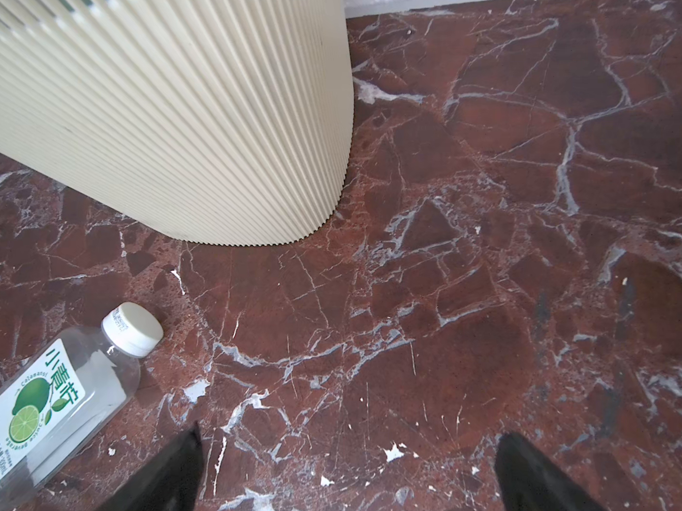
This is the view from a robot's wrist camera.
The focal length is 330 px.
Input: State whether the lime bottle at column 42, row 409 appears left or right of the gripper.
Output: Left
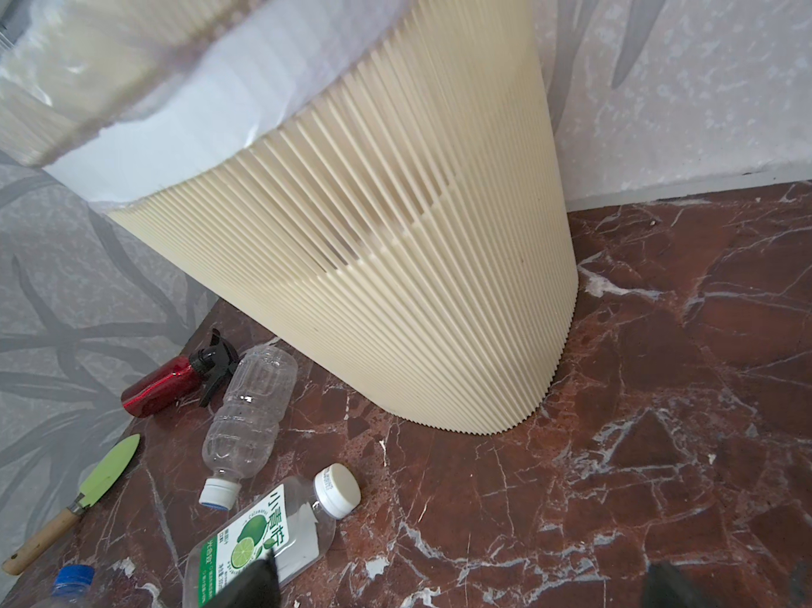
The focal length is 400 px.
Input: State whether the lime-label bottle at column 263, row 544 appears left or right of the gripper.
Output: Left
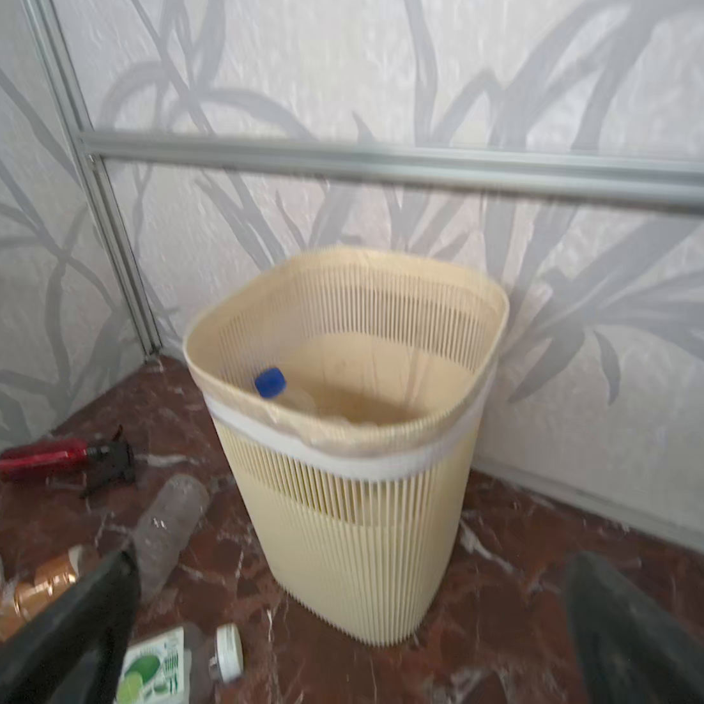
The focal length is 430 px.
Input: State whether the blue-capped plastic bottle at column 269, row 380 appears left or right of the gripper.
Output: Left
